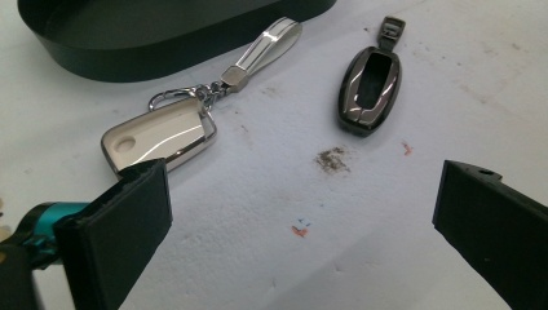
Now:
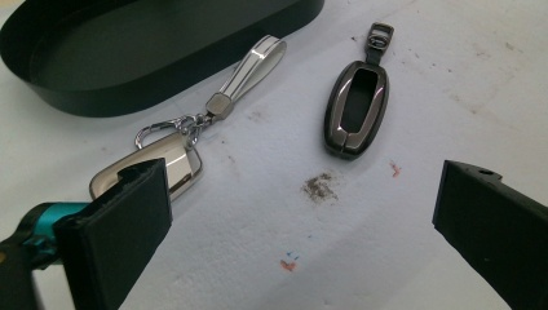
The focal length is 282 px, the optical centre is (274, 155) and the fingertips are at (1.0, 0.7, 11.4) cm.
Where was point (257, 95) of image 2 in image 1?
[272, 73]
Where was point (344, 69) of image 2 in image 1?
[357, 54]
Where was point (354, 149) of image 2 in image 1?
[368, 124]
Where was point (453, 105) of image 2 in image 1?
[462, 94]
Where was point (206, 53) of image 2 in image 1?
[224, 27]
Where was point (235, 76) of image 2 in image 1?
[251, 52]
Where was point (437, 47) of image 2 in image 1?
[447, 42]
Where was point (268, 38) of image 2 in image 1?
[283, 19]
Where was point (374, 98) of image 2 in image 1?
[387, 81]
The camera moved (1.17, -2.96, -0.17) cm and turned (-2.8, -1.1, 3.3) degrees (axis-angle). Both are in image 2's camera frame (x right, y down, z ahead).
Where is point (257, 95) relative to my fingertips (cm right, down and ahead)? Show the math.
Match in image 1: (272, 73)
Lens distortion: small
Corrected for the turn = (272, 73) rotated by (2.8, 1.1, -3.3) degrees = (272, 58)
Shift in y = 58 - 95 = -37 px
Pixels from centre = 58 - 155 = -97 px
Depth = (focal length * move down - pixels from centre * move ahead) / shift = (282 * (-2.96) - (-97) * (-0.17)) / (-37) = (-834.72 - 16.49) / (-37) = -851.21 / (-37) = 23.0 cm
Right of the camera = (x - centre x) * depth / focal length = (257 - 274) * 23.0 / 282 = -1.4 cm
Down from the camera = (y - centre y) * depth / focal length = (95 - 155) * 23.0 / 282 = -4.9 cm
Offset = (right, down, depth) - fingertips = (-1.4, -4.9, 23.0) - (1.0, 0.7, 11.4) = (-2.4, -5.6, 11.6) cm
Is that point where the fingertips would close? no
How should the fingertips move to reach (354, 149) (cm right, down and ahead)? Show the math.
Match in image 1: (368, 124)
Lens distortion: small
Corrected for the turn = (368, 124) rotated by (2.8, 1.1, -3.3) degrees = (372, 104)
Shift in y = 104 - 149 = -45 px
Pixels from centre = 104 - 155 = -51 px
Depth = (focal length * move down - pixels from centre * move ahead) / shift = (282 * (-2.96) - (-51) * (-0.17)) / (-45) = (-834.72 - 8.67) / (-45) = -843.39 / (-45) = 18.7 cm
Right of the camera = (x - centre x) * depth / focal length = (354 - 274) * 18.7 / 282 = 5.3 cm
Down from the camera = (y - centre y) * depth / focal length = (149 - 155) * 18.7 / 282 = -0.4 cm
Offset = (right, down, depth) - fingertips = (5.3, -0.4, 18.7) - (1.0, 0.7, 11.4) = (4.3, -1.1, 7.3) cm
Is that point where the fingertips would close? no
